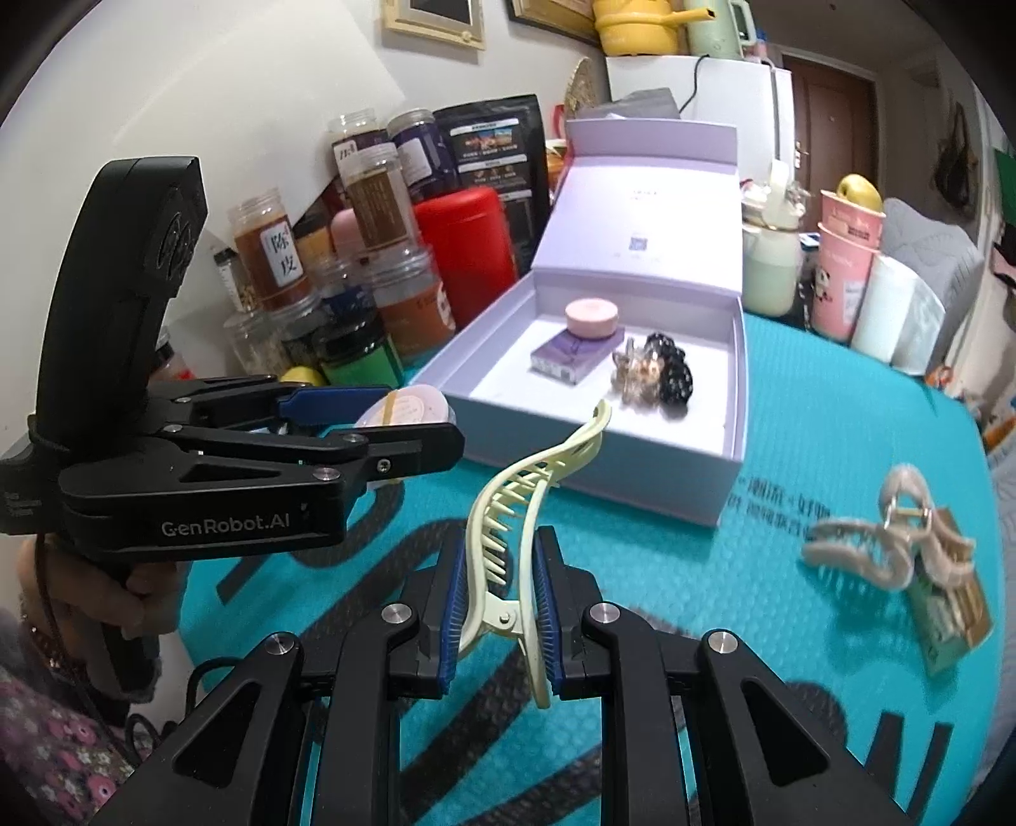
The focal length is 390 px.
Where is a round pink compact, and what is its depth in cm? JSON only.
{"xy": [590, 316], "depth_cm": 33.4}
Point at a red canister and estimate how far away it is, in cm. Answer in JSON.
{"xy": [463, 225], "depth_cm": 35.4}
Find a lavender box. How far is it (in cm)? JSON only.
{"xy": [643, 230], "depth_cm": 35.5}
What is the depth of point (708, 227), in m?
0.327
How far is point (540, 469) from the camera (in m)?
0.132
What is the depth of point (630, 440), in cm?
20.2
